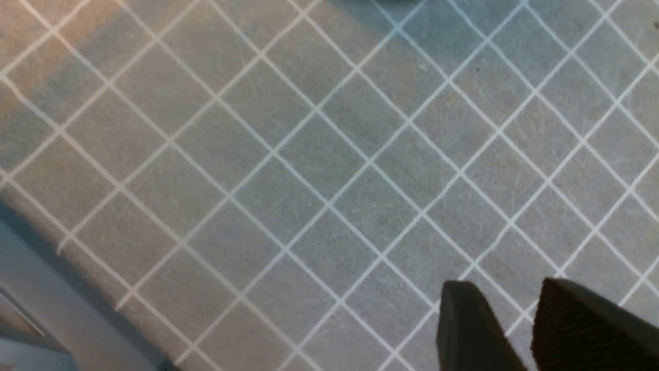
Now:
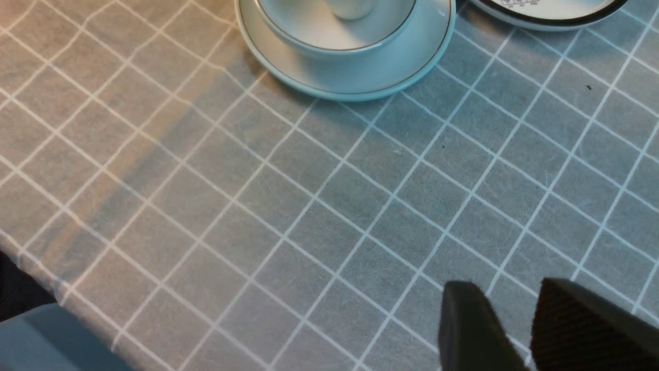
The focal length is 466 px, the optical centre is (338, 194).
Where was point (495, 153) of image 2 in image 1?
[534, 88]
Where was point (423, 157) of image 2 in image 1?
[452, 80]
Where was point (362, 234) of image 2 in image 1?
[366, 161]
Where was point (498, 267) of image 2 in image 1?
[509, 218]
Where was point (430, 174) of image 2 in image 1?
[456, 101]
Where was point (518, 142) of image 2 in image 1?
[562, 78]
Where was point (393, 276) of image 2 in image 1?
[392, 215]
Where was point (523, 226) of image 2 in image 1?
[546, 178]
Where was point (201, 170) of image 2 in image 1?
[179, 52]
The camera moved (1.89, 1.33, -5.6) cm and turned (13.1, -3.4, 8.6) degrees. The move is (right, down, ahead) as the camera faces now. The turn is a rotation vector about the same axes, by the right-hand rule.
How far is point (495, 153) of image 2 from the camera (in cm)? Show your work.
Same point in image 1: (534, 88)
Lens distortion: small
With the camera's turn undone = (534, 88) rotated by (-13.1, 3.4, -8.6) degrees = (550, 165)
Disparity in x = 550 - 495 = 55 px
Pixels from centre = 550 - 338 = 212 px
Depth = (focal length × move right - pixels from centre × move ahead) / disparity = (466 × 1.89 - 212 × (-5.6)) / 55 = (880.74 - (-1187.2)) / 55 = 2067.94 / 55 = 37.6 cm
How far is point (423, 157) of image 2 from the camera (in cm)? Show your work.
Same point in image 1: (452, 80)
Lens distortion: small
With the camera's turn undone = (452, 80) rotated by (-13.1, 3.4, -8.6) degrees = (467, 170)
Disparity in x = 467 - 423 = 44 px
Pixels from centre = 467 - 338 = 129 px
Depth = (focal length × move right - pixels from centre × move ahead) / disparity = (466 × 1.89 - 129 × (-5.6)) / 44 = (880.74 - (-722.4)) / 44 = 1603.14 / 44 = 36.4 cm
